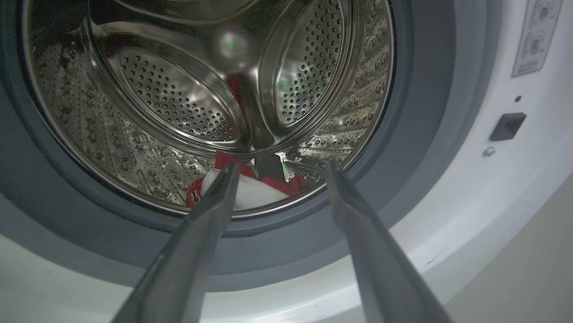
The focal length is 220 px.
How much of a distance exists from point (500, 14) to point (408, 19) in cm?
5.3

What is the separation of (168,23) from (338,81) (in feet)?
1.211

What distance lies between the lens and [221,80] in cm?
47.1

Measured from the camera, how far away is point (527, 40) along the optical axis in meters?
0.124

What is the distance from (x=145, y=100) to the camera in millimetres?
484

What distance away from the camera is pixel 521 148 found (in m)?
0.173

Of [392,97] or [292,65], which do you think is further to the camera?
[292,65]

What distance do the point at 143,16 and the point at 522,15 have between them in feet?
1.645

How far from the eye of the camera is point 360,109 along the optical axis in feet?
1.486

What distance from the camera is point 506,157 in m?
0.180

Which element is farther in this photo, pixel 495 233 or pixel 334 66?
pixel 334 66

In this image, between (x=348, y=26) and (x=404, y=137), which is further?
(x=348, y=26)

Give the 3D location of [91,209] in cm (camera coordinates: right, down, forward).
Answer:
(-17.3, 4.8, 18.9)

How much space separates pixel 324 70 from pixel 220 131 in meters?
0.293

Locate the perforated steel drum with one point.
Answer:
(170, 98)

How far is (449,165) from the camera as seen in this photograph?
180mm

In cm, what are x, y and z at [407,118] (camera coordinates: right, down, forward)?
(10.3, -3.2, 18.6)

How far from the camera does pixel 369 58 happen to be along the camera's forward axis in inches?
17.19
